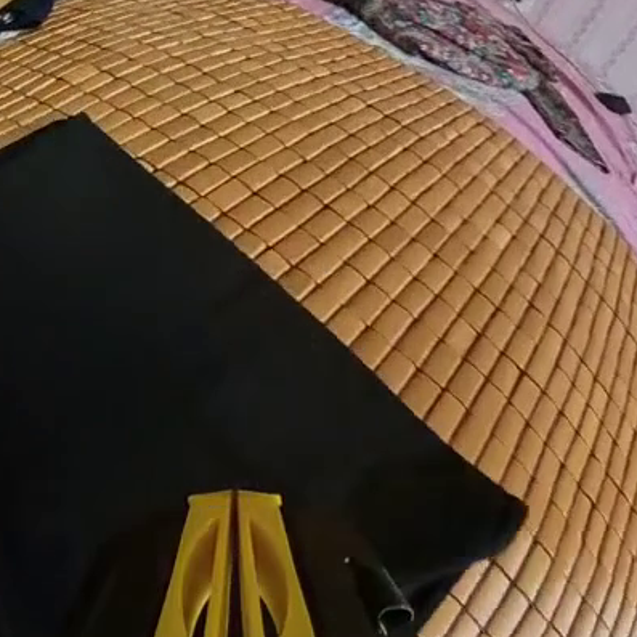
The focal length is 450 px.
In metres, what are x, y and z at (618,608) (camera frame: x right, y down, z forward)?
(0.247, 0.191, 0.260)

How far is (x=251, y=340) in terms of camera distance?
0.266m

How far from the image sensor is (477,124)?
576 mm

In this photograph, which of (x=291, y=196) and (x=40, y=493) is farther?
(x=291, y=196)

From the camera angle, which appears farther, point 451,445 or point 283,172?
point 283,172

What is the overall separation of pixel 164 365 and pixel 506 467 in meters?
0.230

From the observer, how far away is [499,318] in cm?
36.4

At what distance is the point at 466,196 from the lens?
0.446m

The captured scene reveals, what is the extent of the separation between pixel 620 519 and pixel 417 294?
24.2 cm

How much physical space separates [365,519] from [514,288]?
10.30 inches

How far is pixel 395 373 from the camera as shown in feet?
0.967

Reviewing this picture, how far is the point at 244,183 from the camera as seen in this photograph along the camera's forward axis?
0.353 metres

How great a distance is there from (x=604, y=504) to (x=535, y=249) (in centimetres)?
24.8

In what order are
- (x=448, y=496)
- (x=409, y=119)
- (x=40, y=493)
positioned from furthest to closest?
(x=409, y=119) → (x=448, y=496) → (x=40, y=493)

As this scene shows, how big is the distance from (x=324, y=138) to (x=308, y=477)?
1.043ft

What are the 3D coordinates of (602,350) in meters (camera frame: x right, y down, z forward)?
(0.274, 0.009, 0.404)

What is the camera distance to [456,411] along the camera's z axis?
0.968ft

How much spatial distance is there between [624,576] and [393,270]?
0.985 ft

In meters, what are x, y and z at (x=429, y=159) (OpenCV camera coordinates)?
(0.112, -0.165, 0.461)

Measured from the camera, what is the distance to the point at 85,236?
0.898ft

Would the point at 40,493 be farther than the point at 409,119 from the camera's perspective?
No

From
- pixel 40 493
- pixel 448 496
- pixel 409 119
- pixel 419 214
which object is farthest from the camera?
pixel 409 119

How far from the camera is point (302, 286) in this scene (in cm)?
31.0
